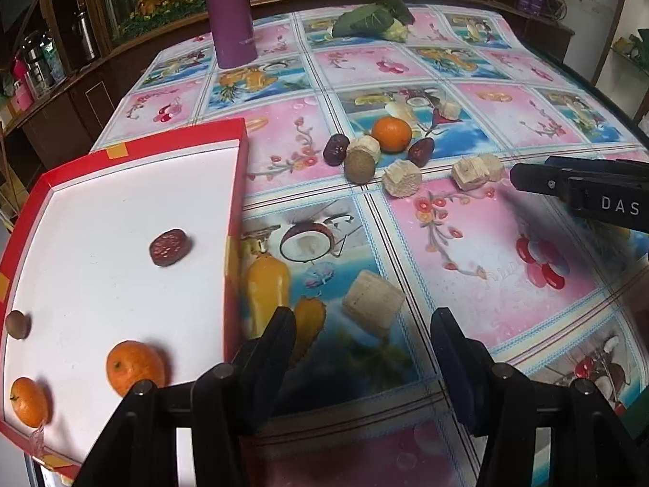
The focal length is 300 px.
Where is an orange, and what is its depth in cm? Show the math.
Pixel: (391, 131)
Edges: (380, 117), (404, 149)
Apparent size = √((404 − 380)² + (149 − 117)²) = 40 px
True size ≈ 3.1 cm
Distance from the camera = focal length × true size / apparent size = 300 × 3.1 / 40 = 23.2 cm
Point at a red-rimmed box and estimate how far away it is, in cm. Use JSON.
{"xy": [151, 187], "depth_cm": 19.6}
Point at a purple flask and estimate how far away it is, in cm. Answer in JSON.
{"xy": [228, 25], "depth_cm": 29.9}
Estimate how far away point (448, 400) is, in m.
0.125
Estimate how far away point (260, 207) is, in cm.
19.6
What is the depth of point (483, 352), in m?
0.084
